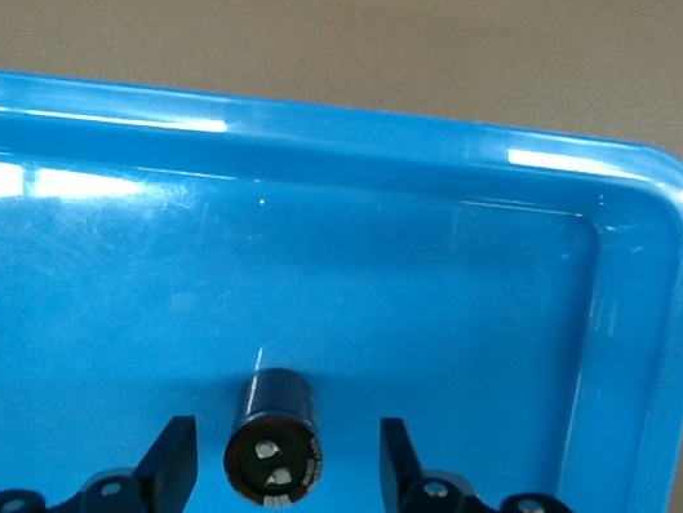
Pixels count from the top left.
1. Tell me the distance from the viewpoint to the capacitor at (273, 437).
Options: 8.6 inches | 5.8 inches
5.8 inches
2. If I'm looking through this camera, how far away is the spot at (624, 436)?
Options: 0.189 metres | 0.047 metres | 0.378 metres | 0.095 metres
0.189 metres
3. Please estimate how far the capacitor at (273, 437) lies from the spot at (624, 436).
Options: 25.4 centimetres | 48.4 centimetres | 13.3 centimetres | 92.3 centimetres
13.3 centimetres
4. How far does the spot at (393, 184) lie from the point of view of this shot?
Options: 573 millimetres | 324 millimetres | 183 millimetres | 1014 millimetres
183 millimetres
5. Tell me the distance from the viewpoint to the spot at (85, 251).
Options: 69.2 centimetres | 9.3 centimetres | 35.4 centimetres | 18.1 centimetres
18.1 centimetres
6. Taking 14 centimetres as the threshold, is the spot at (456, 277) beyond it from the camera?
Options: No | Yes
Yes
